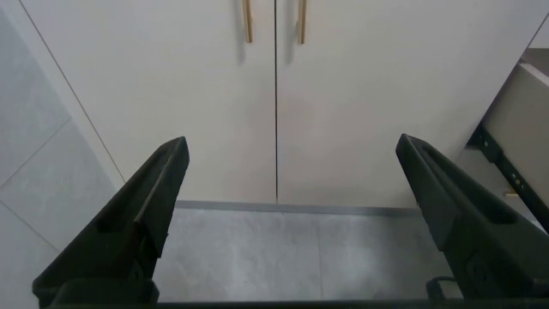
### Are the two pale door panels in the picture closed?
Yes, the two pale door panels are closed.

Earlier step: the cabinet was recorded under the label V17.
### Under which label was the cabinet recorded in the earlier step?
The label V17

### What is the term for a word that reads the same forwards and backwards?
A word that reads the same forwards and backwards is called a palindrome.

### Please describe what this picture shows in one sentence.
The picture shows two closed pale cabinet doors with slim gold-toned handles above a grey tiled floor, with the dark fingers of a gripper in the foreground.

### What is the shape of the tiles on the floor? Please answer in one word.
Rectangular

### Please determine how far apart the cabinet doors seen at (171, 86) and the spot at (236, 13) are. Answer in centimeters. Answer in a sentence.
The spot at (236, 13) lies at a distance from the cabinet doors seen at (171, 86) of about 17.9 cm.

